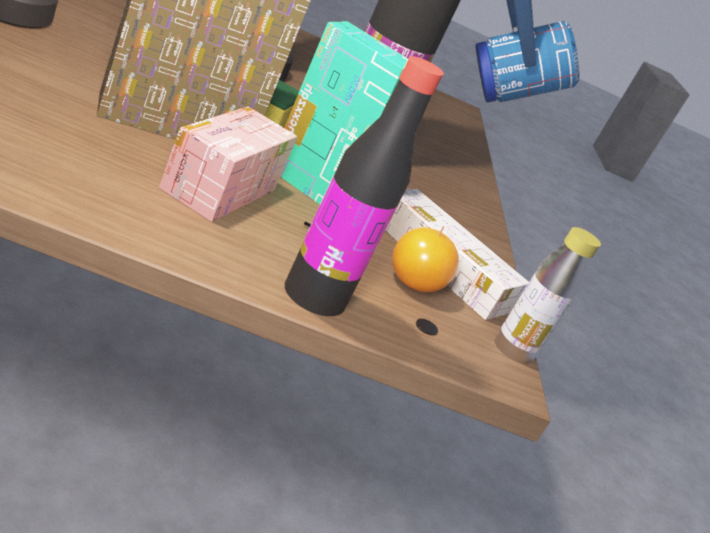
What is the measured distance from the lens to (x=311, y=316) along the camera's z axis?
2.516 feet

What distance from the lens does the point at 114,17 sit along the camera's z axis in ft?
3.82

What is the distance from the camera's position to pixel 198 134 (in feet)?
2.66

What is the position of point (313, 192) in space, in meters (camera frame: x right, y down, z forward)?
(-0.045, -0.080, 0.954)

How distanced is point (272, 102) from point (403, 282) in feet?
1.02

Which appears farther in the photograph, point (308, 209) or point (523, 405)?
point (308, 209)

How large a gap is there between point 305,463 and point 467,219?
68.6 centimetres

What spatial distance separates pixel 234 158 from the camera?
31.57 inches

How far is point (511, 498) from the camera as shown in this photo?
175.0 centimetres

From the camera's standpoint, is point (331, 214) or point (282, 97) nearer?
point (331, 214)

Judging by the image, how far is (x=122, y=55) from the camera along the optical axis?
0.88 metres

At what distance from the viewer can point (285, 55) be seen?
910 mm

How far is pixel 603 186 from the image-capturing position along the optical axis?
148.08 inches

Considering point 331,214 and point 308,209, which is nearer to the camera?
point 331,214

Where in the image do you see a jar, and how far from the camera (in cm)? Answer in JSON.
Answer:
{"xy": [535, 79], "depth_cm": 114.6}

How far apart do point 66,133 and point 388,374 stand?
0.39 m

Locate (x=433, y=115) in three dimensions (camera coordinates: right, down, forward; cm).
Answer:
(12.3, -23.8, 138.6)

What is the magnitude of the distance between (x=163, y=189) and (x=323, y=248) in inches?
7.48

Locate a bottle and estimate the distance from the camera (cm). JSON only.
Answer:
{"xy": [361, 198], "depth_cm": 71.7}
